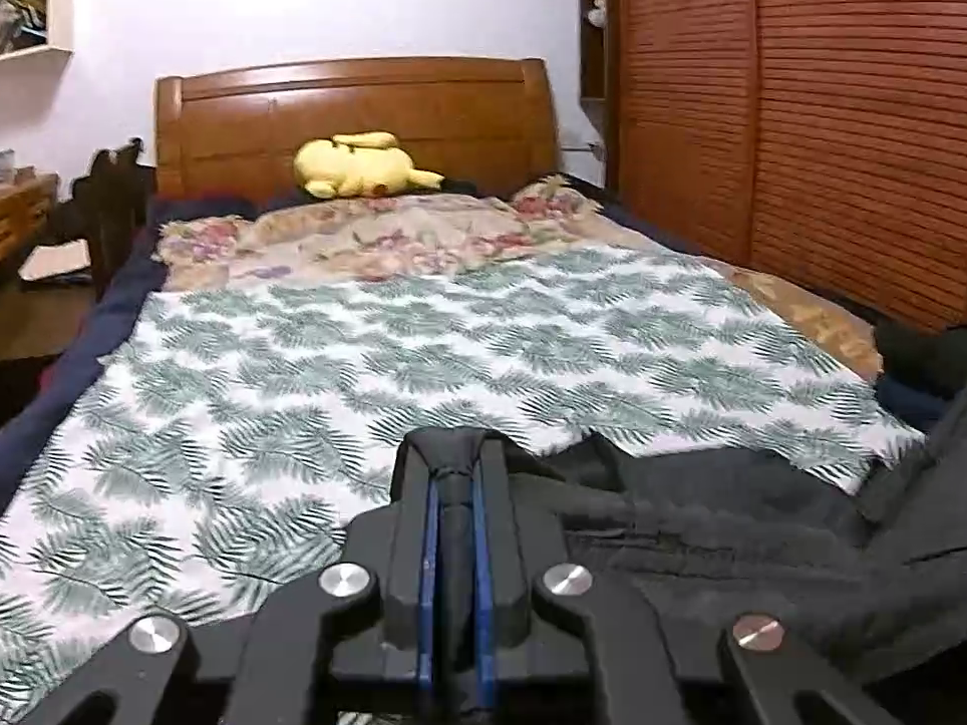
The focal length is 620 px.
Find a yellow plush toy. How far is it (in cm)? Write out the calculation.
Pixel: (361, 165)
Edge pixels: (293, 172), (412, 160)
Apparent span = sqrt((412 - 293)^2 + (172 - 160)^2) = 120 px
Real span ≈ 39.7 cm
Depth = focal length * real span / apparent span = 620 * 39.7 / 120 = 205.1 cm
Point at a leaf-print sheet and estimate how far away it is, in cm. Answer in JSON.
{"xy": [361, 394], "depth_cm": 87.9}
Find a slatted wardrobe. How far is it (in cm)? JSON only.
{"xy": [813, 33], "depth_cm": 109.1}
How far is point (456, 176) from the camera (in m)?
2.190
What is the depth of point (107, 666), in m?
0.056
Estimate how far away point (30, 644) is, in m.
0.385
